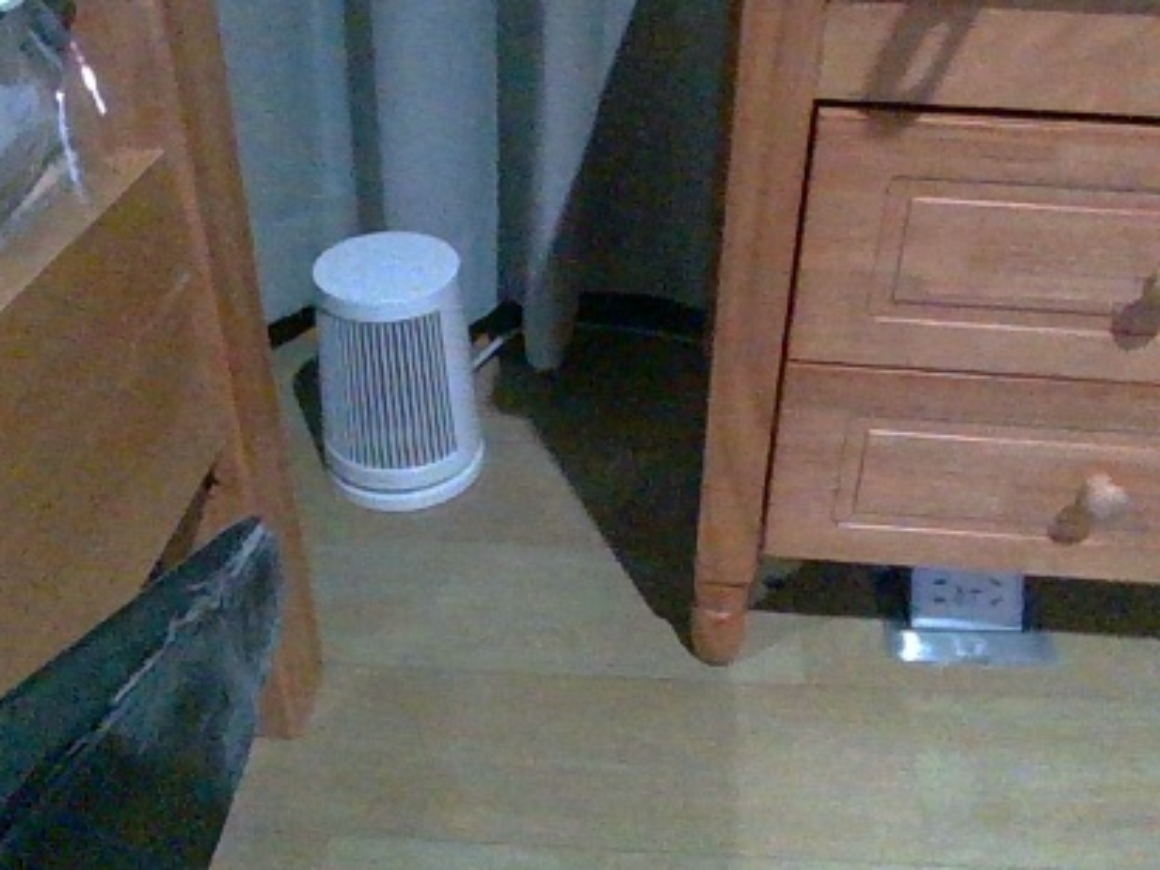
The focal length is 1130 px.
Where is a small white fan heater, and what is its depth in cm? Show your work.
Position in the image: (396, 394)
Edge pixels: (375, 233), (412, 510)
Size in the image = √((412 - 375)² + (510 - 233)²) = 279 px
True size ≈ 22.7 cm
Depth = focal length × true size / size in the image = 1130 × 22.7 / 279 = 91.9 cm
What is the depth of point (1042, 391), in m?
0.632
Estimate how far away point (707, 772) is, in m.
0.712
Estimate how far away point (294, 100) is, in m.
0.941
